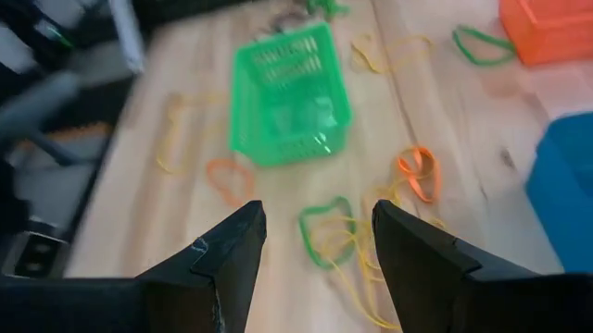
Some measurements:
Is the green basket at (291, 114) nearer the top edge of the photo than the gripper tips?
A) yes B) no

A

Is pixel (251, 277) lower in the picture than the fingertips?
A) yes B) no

A

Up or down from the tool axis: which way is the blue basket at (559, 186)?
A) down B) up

A

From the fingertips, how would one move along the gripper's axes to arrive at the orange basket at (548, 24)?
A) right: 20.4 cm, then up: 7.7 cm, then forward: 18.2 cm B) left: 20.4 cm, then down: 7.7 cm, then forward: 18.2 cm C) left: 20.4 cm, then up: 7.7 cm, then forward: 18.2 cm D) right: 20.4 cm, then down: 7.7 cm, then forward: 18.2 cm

A

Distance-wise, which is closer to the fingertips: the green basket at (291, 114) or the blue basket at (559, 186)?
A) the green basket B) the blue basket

B

